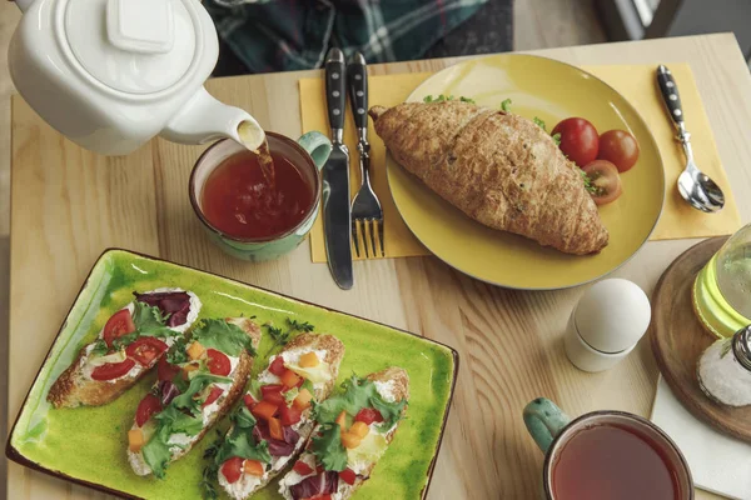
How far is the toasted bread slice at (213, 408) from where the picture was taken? 86.0 centimeters
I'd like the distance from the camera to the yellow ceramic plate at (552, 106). 101.1 centimeters
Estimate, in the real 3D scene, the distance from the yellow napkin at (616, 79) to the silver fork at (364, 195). 27.2 centimeters
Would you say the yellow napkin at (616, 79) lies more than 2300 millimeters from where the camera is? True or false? False
